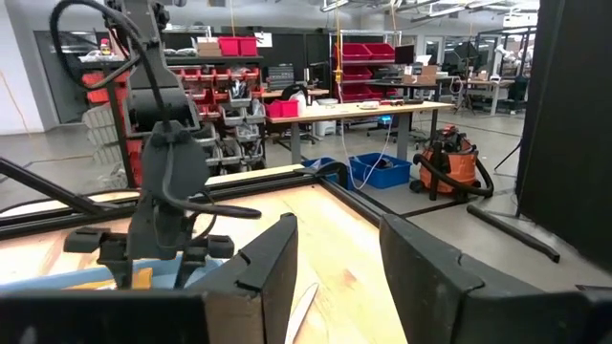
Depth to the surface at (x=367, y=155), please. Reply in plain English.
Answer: The surface at (x=367, y=155) has a depth from the camera of 320.5 centimeters.
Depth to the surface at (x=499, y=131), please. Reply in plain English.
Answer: The surface at (x=499, y=131) has a depth from the camera of 463.2 centimeters.
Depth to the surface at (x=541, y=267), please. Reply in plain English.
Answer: The surface at (x=541, y=267) has a depth from the camera of 174.1 centimeters.
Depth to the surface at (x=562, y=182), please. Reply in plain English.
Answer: The surface at (x=562, y=182) has a depth from the camera of 197.3 centimeters.
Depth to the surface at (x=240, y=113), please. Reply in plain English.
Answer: The surface at (x=240, y=113) has a depth from the camera of 221.0 centimeters.
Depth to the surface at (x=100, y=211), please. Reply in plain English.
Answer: The surface at (x=100, y=211) has a depth from the camera of 63.3 centimeters.
